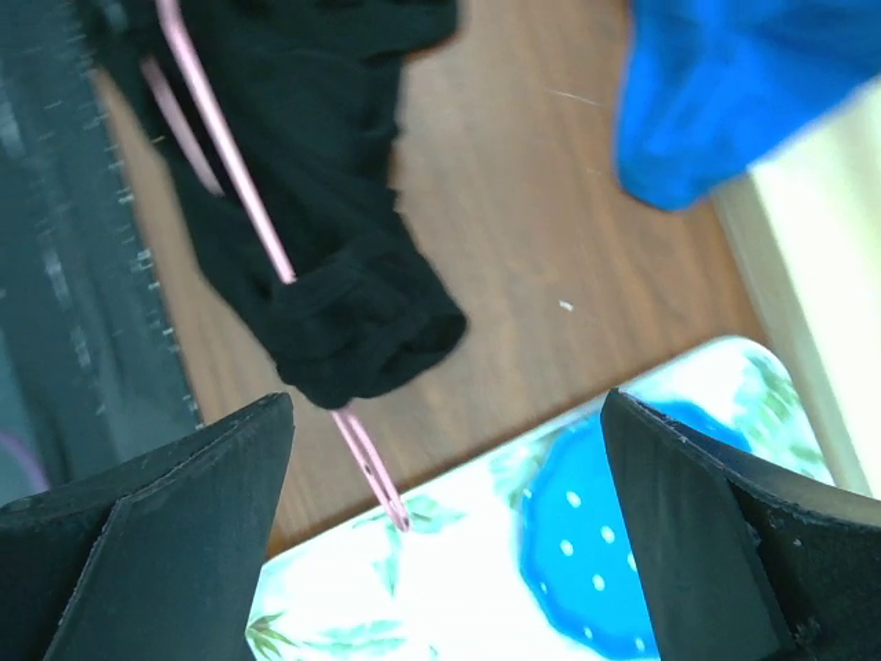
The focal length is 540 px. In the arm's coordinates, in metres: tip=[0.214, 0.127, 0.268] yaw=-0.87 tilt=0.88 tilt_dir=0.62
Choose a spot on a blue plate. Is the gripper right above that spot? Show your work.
Blue plate: at (576, 558)
Going straight down, the gripper lands at: (417, 363)
Error right in the image ≈ 0.117 m
Error up in the image ≈ -0.146 m
Image right, in the arm's axes = (cos(yaw), sin(yaw)) = (cos(-0.87), sin(-0.87)) = (0.645, -0.764)
Image up, in the arm's axes = (-sin(yaw), cos(yaw)) = (0.764, 0.645)
Move = error right · image right + error up · image up = 0.117 · (0.645, -0.764) + (-0.146) · (0.764, 0.645) = (-0.036, -0.184) m
Target = tip + move = (0.214, 0.127) + (-0.036, -0.184) = (0.178, -0.057) m
Distance to move = √((-0.036)² + (-0.184)²) = 0.187 m
Lined up (within 0.02 m)? 0.187 ≥ 0.02, so no
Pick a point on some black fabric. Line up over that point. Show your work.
Black fabric: at (304, 75)
Going straight down, the gripper lands at: (417, 363)
Error right in the image ≈ -0.075 m
Error up in the image ≈ 0.187 m
Image right, in the arm's axes = (cos(yaw), sin(yaw)) = (cos(-0.87), sin(-0.87)) = (0.645, -0.764)
Image up, in the arm's axes = (-sin(yaw), cos(yaw)) = (0.764, 0.645)
Move = error right · image right + error up · image up = -0.075 · (0.645, -0.764) + 0.187 · (0.764, 0.645) = (0.094, 0.178) m
Target = tip + move = (0.214, 0.127) + (0.094, 0.178) = (0.308, 0.305) m
Distance to move = √(0.094² + 0.178²) = 0.201 m
Lined up before moving (within 0.02 m)? 0.201 ≥ 0.02, so no
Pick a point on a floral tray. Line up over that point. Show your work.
Floral tray: at (365, 591)
Going straight down, the gripper lands at: (417, 363)
Error right in the image ≈ -0.037 m
Error up in the image ≈ -0.171 m
Image right, in the arm's axes = (cos(yaw), sin(yaw)) = (cos(-0.87), sin(-0.87)) = (0.645, -0.764)
Image up, in the arm's axes = (-sin(yaw), cos(yaw)) = (0.764, 0.645)
Move = error right · image right + error up · image up = -0.037 · (0.645, -0.764) + (-0.171) · (0.764, 0.645) = (-0.155, -0.082) m
Target = tip + move = (0.214, 0.127) + (-0.155, -0.082) = (0.059, 0.045) m
Distance to move = √((-0.155)² + (-0.082)²) = 0.175 m
Lined up before moving (within 0.02 m)? 0.175 ≥ 0.02, so no
